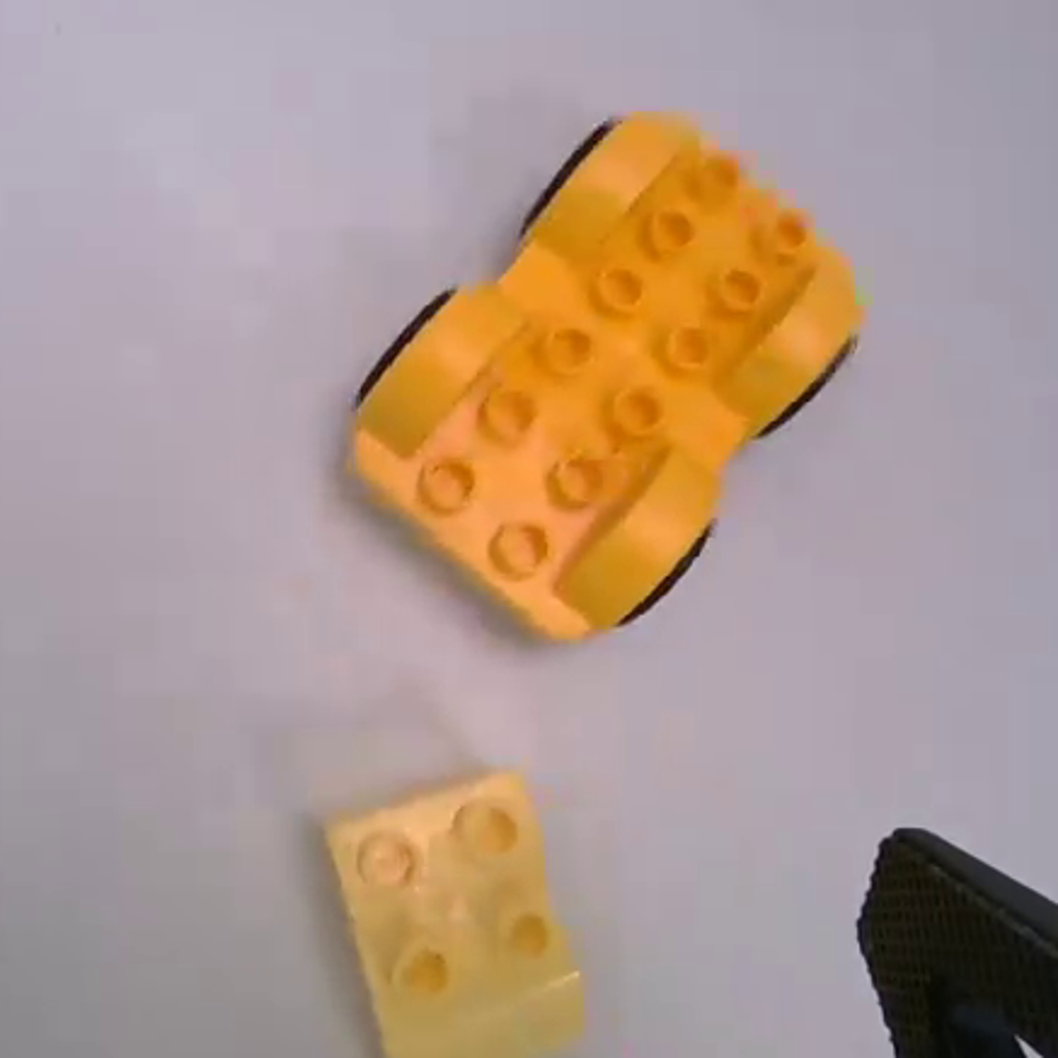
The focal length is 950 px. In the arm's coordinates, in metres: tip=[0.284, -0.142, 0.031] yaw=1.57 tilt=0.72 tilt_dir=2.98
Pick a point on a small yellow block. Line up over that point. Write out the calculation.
Small yellow block: pixel (456, 930)
Where the gripper would land: (367, 856)
Gap right in the image ≈ 0.014 m
Gap up in the image ≈ -0.012 m
Image right, in the arm's axes = (cos(yaw), sin(yaw)) = (cos(1.57), sin(1.57)) = (0.001, 1.000)
Image up, in the arm's axes = (-sin(yaw), cos(yaw)) = (-1.000, 0.001)
Move = gap right × image right + gap up × image up = 0.014 × (0.001, 1.000) + (-0.012) × (-1.000, 0.001) = (0.012, 0.014) m
New position = tip + move = (0.284, -0.142) + (0.012, 0.014) = (0.296, -0.128) m
Length of the move = √(0.012² + 0.014²) = 0.018 m
Lined up to begin with (within 0.02 m)? 0.018 < 0.02, so yes
